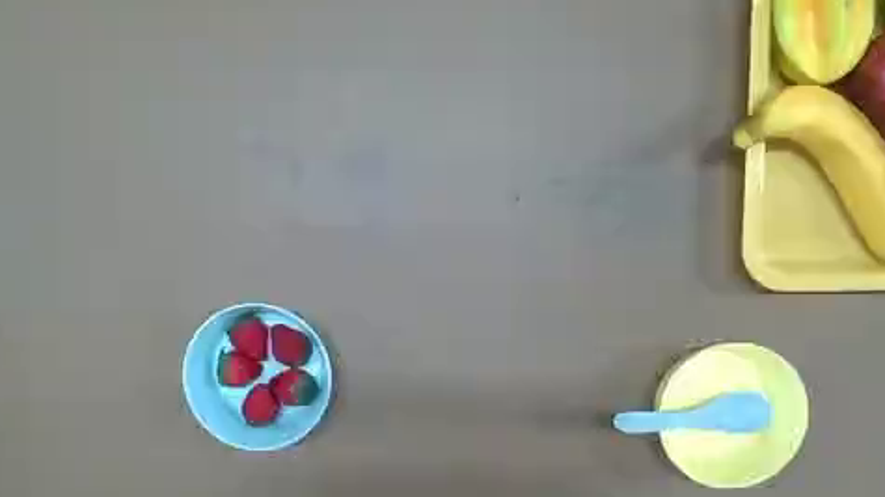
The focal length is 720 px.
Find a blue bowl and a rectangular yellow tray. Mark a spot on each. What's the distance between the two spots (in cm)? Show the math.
Blue bowl: pixel (215, 404), depth ≈ 59.7 cm
Rectangular yellow tray: pixel (803, 246), depth ≈ 59.5 cm
Offset in the image plane ≈ 50.6 cm
Depth offset = 59.7 - 59.5 = 0.2 cm
Total distance = sqrt(offset in the image plane^2 + depth offset^2) = sqrt(50.6^2 + 0.2^2) = 50.6 cm
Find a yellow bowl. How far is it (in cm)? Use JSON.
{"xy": [712, 458], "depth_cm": 58.6}
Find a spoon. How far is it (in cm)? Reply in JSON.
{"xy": [736, 412], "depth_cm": 58.7}
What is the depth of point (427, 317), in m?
0.614
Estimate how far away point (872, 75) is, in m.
0.526
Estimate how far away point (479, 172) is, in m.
0.597
